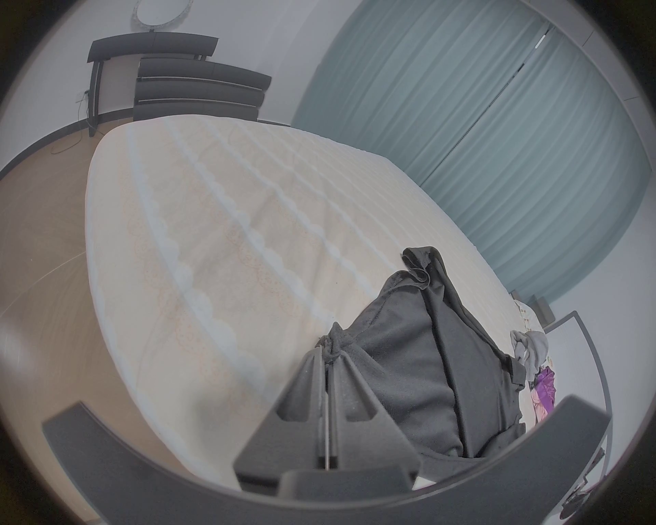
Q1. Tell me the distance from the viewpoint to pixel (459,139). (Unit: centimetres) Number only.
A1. 99.9

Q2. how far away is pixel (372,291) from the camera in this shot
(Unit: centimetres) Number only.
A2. 20.5

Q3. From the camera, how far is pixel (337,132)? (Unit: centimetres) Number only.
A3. 155.2

